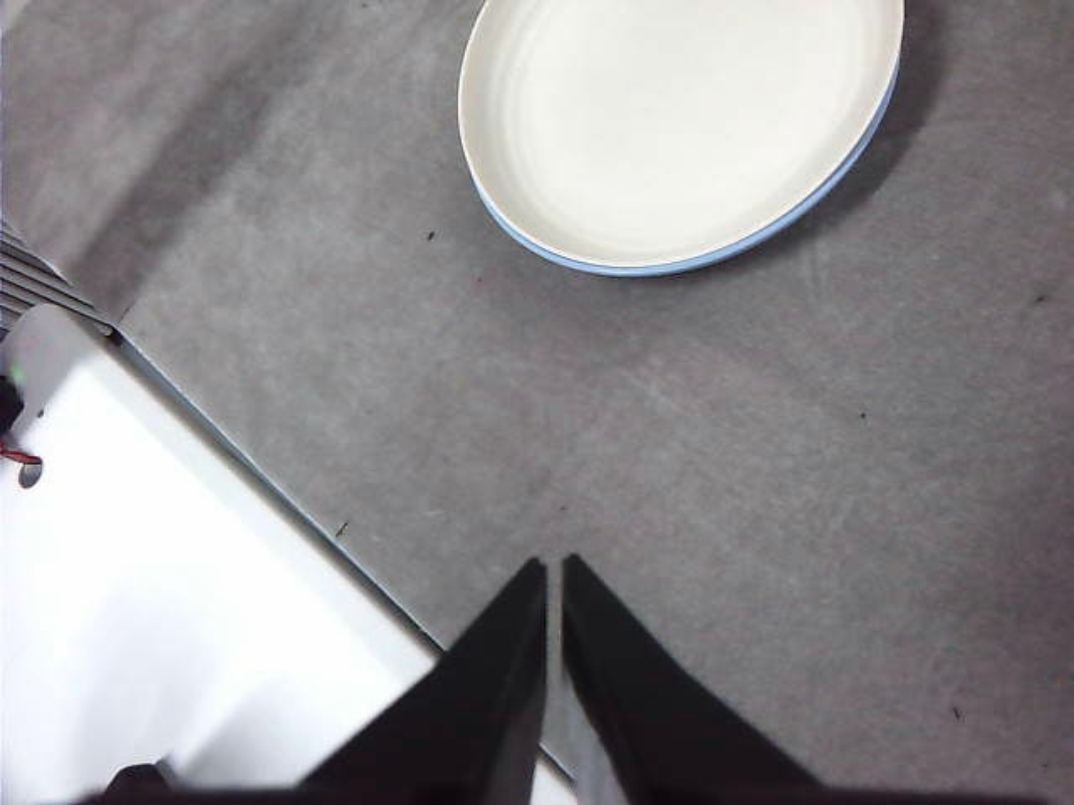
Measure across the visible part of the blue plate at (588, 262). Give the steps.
True size ≈ 18.7 cm
Edges: (460, 138), (871, 138)
Size in the image = 871 - 460 = 411 px
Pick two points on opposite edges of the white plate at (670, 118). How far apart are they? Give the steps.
True size ≈ 18.7 cm
Edges: (460, 138), (870, 138)
Size in the image = 870 - 460 = 410 px
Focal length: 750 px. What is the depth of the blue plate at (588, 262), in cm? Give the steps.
Distance = focal length * true size / size in the image = 750 * 18.7 / 411 = 34.1 cm
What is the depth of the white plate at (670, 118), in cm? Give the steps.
Distance = focal length * true size / size in the image = 750 * 18.7 / 410 = 34.2 cm
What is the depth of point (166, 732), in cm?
36.5
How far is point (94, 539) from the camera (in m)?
0.42
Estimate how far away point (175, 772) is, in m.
0.36
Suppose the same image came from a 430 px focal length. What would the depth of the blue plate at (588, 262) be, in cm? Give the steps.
Distance = focal length * true size / size in the image = 430 * 18.7 / 411 = 19.6 cm
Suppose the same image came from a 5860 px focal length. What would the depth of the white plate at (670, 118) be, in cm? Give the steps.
Distance = focal length * true size / size in the image = 5860 * 18.7 / 410 = 267.3 cm
